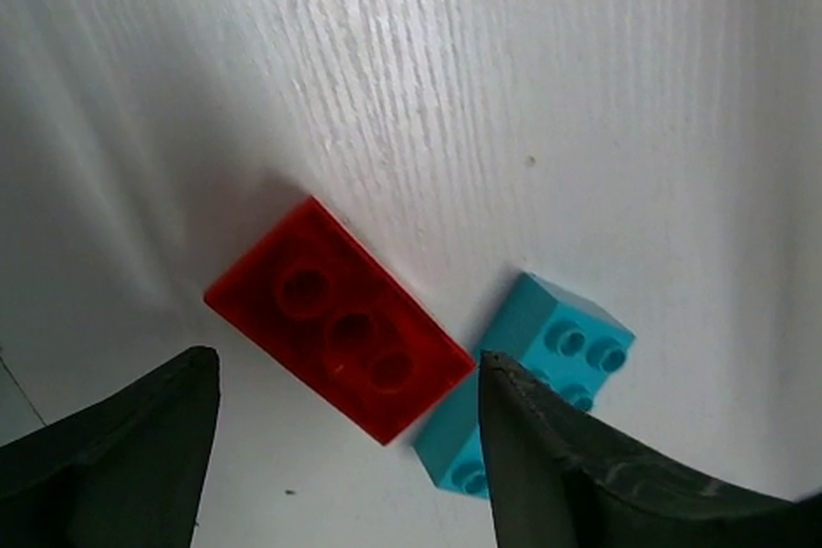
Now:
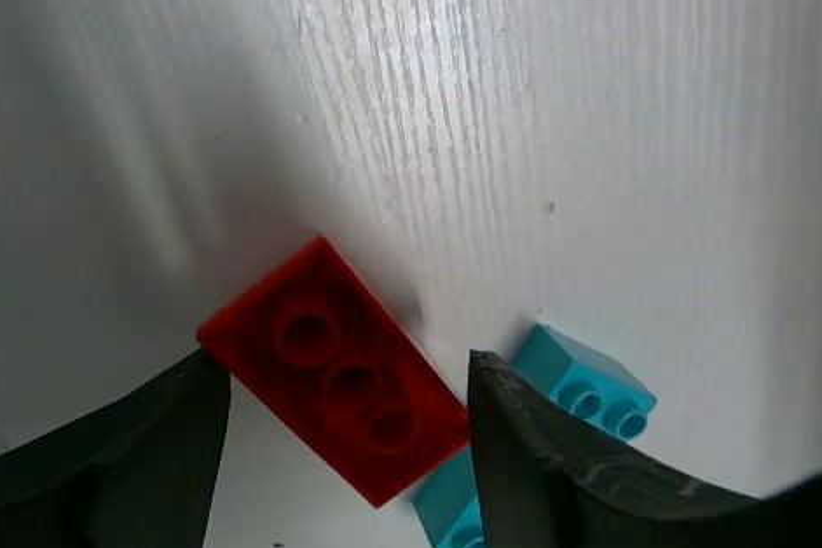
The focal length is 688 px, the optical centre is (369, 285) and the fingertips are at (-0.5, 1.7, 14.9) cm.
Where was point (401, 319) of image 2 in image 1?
[395, 270]
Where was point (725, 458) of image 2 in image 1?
[700, 395]
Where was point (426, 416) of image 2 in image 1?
[423, 357]
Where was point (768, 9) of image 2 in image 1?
out of view
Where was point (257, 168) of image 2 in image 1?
[255, 136]
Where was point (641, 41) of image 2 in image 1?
[609, 2]
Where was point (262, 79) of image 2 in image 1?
[262, 49]
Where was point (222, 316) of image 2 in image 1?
[226, 279]
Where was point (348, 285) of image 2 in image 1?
[341, 242]
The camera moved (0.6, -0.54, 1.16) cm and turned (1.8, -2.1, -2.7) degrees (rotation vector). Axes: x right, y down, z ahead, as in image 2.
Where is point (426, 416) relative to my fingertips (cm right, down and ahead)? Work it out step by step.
Match in image 1: (423, 357)
Lens distortion: small
With the camera's turn undone = (423, 357) rotated by (-1.8, 2.1, 2.7) degrees = (445, 382)
Shift in y = 382 - 416 = -34 px
Pixels from centre = 382 - 285 = 97 px
Depth = (focal length * move down - pixels from centre * move ahead) / shift = (688 * (-0.54) - 97 * 1.16) / (-34) = (-371.52 - 112.52) / (-34) = -484.04 / (-34) = 14.2 cm
Right of the camera = (x - centre x) * depth / focal length = (426 - 369) * 14.2 / 688 = 1.2 cm
Down from the camera = (y - centre y) * depth / focal length = (416 - 285) * 14.2 / 688 = 2.7 cm
Offset = (right, down, depth) - fingertips = (1.2, 2.7, 14.2) - (-0.5, 1.7, 14.9) = (1.7, 1.0, -0.7) cm
Between the fingers? yes
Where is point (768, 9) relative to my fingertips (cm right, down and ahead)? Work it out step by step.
Match in image 1: out of view, so can't triangulate
Estimated depth ≈ 15.4 cm
Right of the camera ≈ 9.1 cm
Down from the camera ≈ -6.3 cm
Offset = (right, down, depth) - fingertips = (9.1, -6.3, 15.4) - (-0.5, 1.7, 14.9) = (9.6, -8.0, 0.5) cm
Between the fingers? no
